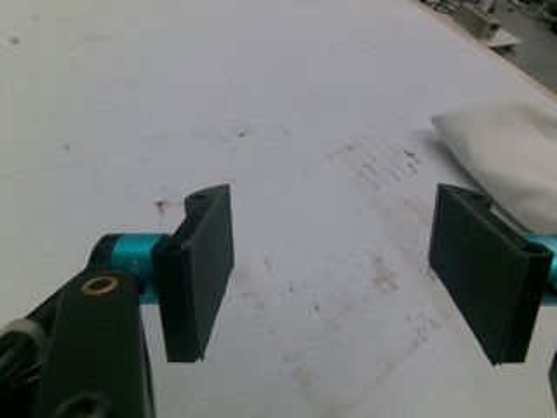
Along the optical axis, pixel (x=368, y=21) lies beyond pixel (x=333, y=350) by 28.2 cm.
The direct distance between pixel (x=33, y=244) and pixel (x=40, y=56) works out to 14.0 cm.
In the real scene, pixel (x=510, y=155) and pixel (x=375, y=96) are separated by 11.8 cm, point to point.
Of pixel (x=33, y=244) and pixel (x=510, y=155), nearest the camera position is pixel (x=33, y=244).
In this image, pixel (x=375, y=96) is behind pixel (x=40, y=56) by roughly 8.4 cm.
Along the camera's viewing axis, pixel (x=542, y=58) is 286.9 cm out.
